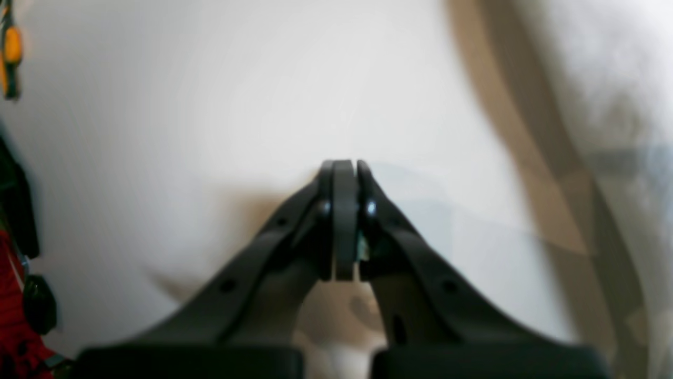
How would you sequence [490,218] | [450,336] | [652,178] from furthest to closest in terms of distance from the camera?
[490,218], [652,178], [450,336]

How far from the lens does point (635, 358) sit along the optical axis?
3.99 inches

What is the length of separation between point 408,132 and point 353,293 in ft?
0.325

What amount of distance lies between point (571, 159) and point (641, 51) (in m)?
0.035

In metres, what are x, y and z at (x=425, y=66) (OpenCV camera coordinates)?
(0.034, -0.051, 0.115)

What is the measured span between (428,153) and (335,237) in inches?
2.24

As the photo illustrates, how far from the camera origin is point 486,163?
11.2cm

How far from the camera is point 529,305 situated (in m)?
0.117

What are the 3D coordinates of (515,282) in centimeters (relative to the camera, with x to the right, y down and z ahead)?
(7.2, 3.7, 11.8)

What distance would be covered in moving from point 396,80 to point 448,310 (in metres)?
0.098

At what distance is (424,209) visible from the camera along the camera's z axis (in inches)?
5.15

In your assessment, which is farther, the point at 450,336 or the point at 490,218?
the point at 490,218

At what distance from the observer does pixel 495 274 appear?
12.1 centimetres

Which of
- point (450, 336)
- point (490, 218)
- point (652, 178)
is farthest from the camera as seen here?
point (490, 218)

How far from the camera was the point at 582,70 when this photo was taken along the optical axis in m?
0.089

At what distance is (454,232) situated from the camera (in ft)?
0.414

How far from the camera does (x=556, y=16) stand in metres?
0.088

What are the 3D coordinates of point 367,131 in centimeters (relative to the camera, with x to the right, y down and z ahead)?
(1.2, -2.9, 13.7)

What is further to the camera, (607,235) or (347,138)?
(347,138)

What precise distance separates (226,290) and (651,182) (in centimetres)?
12.4

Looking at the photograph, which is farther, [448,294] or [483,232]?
[483,232]

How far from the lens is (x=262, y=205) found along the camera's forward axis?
0.192 meters

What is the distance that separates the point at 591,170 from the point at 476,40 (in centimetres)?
6.0
